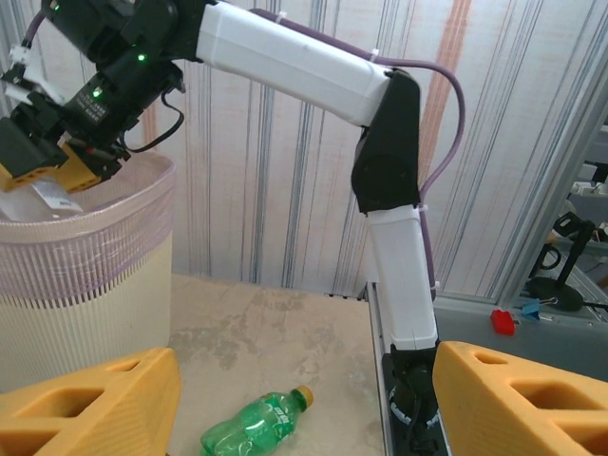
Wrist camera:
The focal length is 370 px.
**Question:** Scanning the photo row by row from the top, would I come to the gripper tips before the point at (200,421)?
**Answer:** yes

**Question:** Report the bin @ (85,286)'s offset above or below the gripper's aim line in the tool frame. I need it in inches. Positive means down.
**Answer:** 5.9

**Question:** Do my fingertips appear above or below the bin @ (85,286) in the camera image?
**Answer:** below

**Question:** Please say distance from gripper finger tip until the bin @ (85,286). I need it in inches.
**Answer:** 14.2

